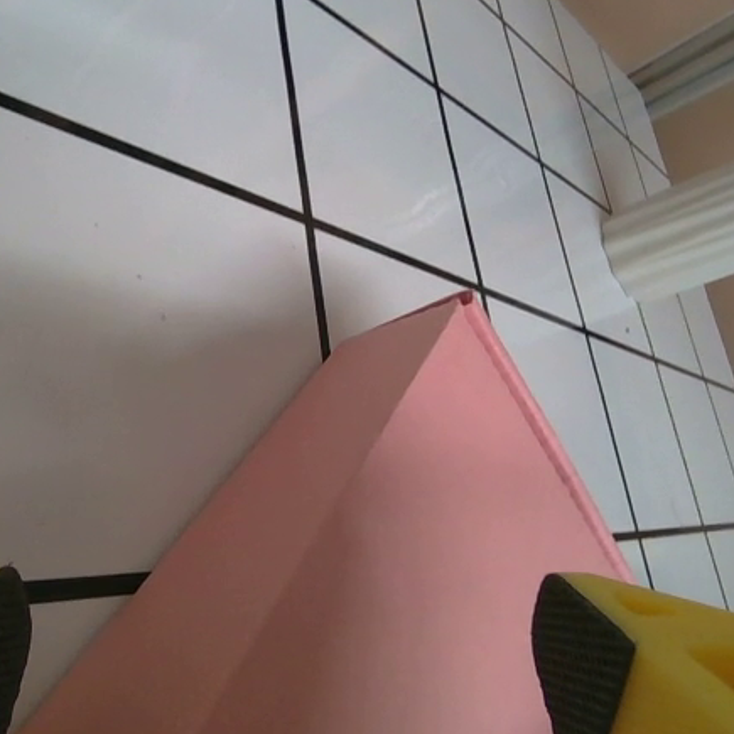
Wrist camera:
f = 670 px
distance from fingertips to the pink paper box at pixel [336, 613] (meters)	0.011
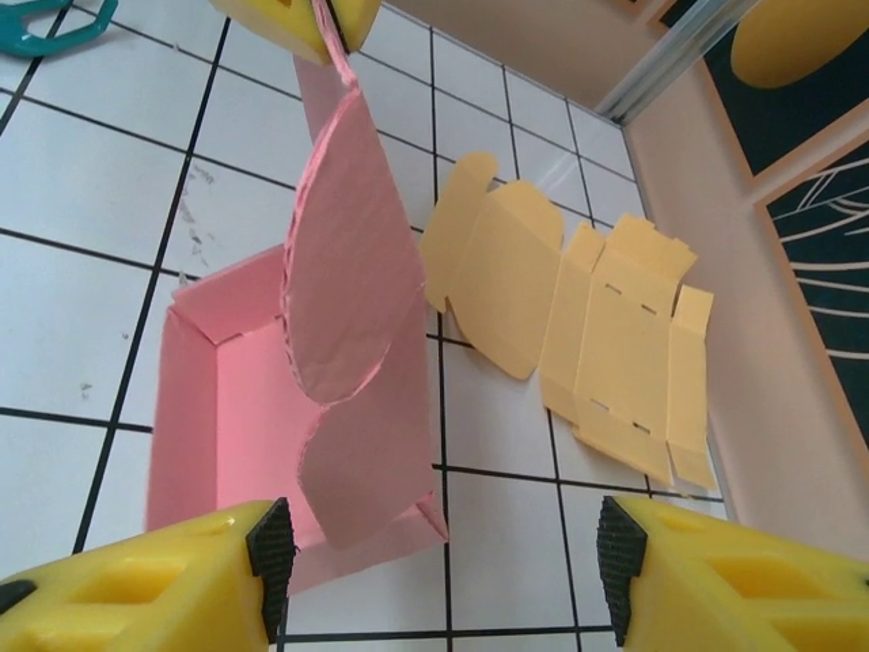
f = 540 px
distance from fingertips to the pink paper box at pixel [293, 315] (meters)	0.050
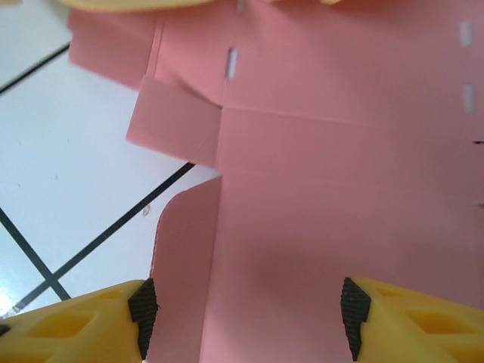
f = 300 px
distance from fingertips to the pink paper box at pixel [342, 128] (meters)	0.116
